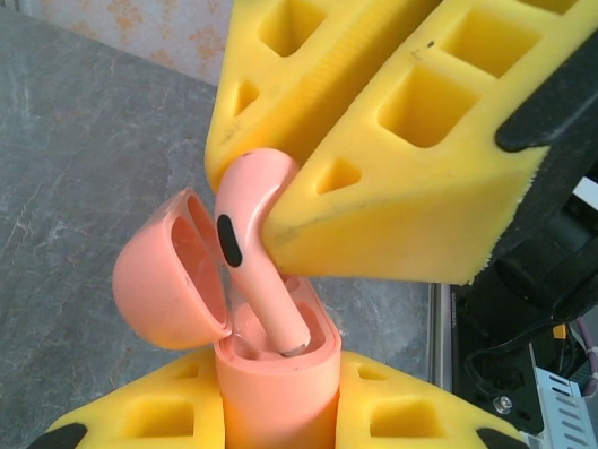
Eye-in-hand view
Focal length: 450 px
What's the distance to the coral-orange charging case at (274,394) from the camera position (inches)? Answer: Somewhere near 2.6 inches.
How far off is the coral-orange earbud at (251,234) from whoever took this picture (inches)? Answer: Maybe 2.6 inches.
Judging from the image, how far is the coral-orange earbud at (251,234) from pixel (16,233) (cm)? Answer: Roughly 36.7 centimetres.
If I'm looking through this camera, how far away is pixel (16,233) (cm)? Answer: Approximately 35.3 centimetres.
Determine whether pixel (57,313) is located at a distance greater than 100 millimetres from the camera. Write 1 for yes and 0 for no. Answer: 1
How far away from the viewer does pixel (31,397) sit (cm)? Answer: Around 26.9 centimetres.
